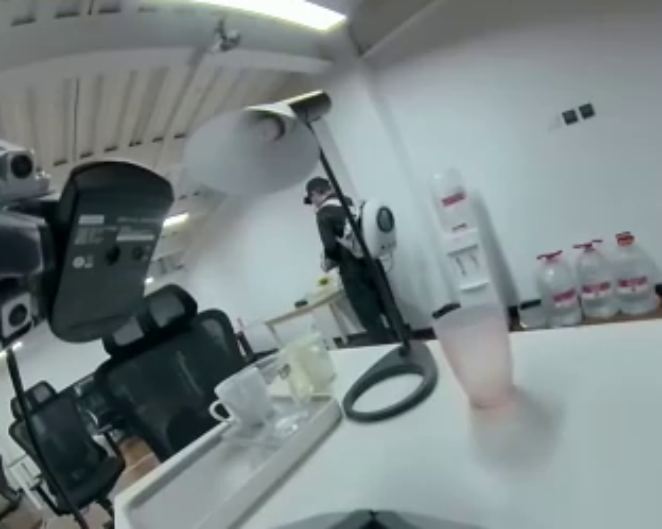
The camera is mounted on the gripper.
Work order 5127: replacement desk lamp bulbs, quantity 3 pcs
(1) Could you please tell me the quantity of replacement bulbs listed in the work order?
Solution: The work order lists 3 pcs.
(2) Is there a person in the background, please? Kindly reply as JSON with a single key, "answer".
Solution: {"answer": "yes"}
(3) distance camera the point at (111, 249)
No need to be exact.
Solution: 164 millimeters
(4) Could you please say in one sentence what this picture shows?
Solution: It shows a tilted view of an office-like room with a desk lamp, a pinkish cup and a tray of drinkware on a white table, and a person standing in the background.
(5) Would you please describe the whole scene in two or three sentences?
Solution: In the foreground, a white table holds a lamp with a dark ring-shaped base, a translucent pinkish cup, and a tray with a white mug and other containers. Behind it, a person in dark clothes and a cap, wearing a white device on their back, stands by a smaller table near a water dispenser and several large water bottles. Black office chairs are on the left, and the room has pale walls and a ribbed ceiling.
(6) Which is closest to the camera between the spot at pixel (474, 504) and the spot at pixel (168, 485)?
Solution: the spot at pixel (474, 504)
